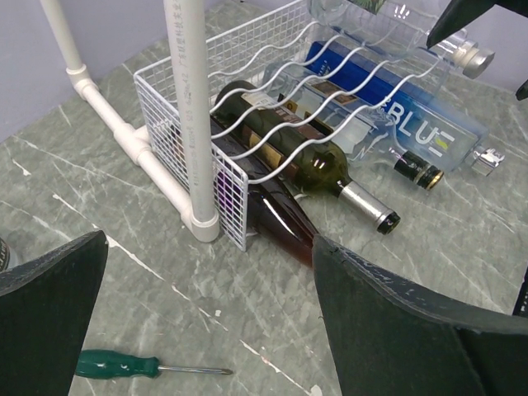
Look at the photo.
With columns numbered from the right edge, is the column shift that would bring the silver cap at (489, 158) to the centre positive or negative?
Positive
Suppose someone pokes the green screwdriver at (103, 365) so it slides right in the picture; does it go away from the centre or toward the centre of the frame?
Toward the centre
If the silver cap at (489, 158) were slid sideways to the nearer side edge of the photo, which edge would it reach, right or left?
Right
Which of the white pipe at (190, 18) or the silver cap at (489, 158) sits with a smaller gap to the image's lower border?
The silver cap
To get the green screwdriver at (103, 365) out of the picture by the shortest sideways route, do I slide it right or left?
Left
